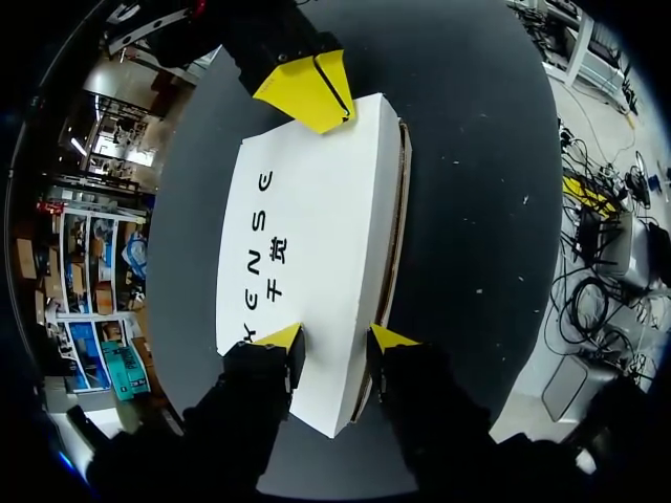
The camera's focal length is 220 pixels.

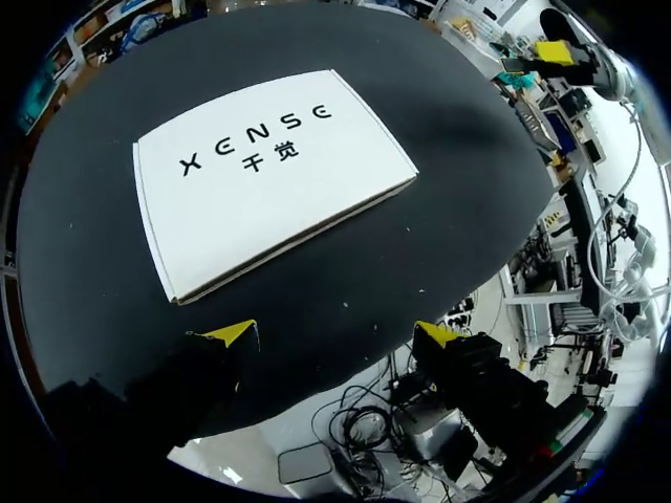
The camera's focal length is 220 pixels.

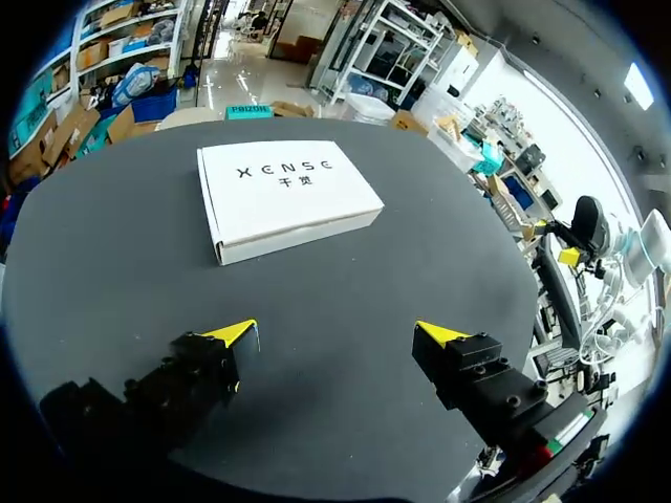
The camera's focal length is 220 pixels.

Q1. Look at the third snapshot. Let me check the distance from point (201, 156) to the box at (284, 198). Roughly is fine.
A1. I'd say 12 cm.

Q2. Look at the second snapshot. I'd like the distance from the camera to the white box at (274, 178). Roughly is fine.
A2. Somewhere near 14 cm.

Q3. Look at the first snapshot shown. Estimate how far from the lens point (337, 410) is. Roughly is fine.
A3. Somewhere near 10 cm.

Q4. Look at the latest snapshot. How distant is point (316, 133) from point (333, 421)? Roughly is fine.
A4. I'd say 44 cm.

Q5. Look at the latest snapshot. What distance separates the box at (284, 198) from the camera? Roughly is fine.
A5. Somewhere near 21 cm.

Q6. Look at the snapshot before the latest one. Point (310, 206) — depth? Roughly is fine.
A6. It's 14 cm away.

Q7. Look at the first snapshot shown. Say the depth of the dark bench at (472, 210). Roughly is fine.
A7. 12 cm from the camera.

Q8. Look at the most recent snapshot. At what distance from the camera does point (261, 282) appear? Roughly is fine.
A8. That's 20 cm.

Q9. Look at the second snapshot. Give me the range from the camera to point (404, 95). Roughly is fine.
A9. 23 cm.

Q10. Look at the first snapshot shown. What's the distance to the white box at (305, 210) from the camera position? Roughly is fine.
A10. Looks like 11 cm.

